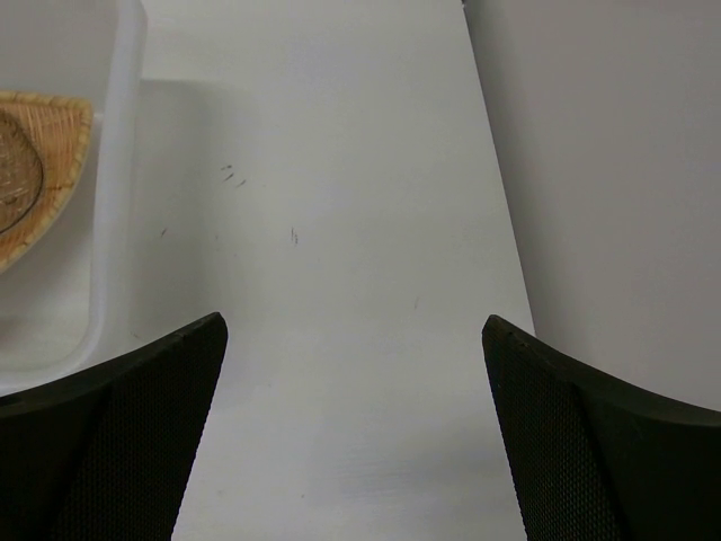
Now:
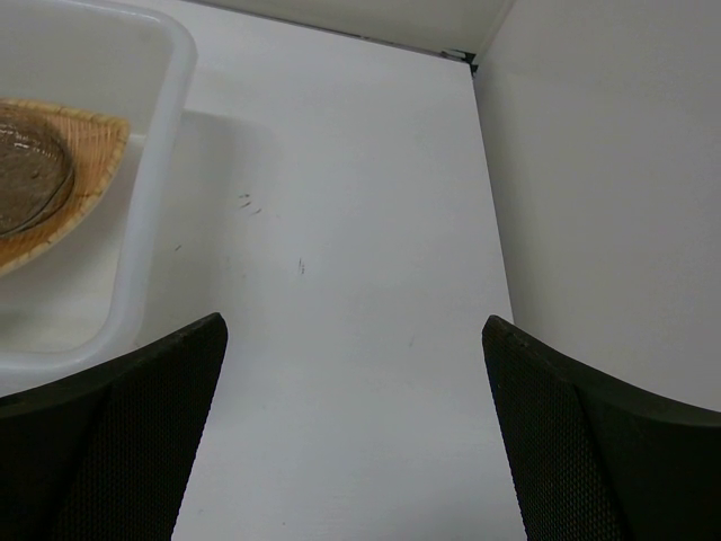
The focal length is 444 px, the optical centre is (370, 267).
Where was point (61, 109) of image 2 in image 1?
[16, 96]
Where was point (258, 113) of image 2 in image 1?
[231, 74]
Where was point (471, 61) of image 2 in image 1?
out of view
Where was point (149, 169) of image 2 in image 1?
[109, 157]
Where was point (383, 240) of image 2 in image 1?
[378, 198]
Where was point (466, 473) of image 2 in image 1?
[482, 430]
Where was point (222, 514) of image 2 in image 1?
[240, 493]
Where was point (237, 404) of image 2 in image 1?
[242, 384]
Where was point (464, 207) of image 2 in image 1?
[462, 153]
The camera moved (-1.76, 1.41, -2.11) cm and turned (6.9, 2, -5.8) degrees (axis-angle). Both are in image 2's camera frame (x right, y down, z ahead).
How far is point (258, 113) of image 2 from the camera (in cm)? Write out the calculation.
In image 1: (231, 74)
Lens distortion: small
With the camera's turn undone = (231, 74) rotated by (-6.9, -2, 5.8) degrees = (237, 120)
Parallax in x = 237 - 258 = -21 px
Pixels from centre = 237 - 370 = -133 px
Depth = (focal length * move right - pixels from centre * move ahead) / parallax = (444 * (-1.76) - (-133) * (-2.11)) / (-21) = (-781.44 - 280.63) / (-21) = -1062.07 / (-21) = 50.6 cm
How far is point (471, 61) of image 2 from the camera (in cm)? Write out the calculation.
In image 1: out of view, so can't triangulate
Estimated depth ≈ 68.4 cm
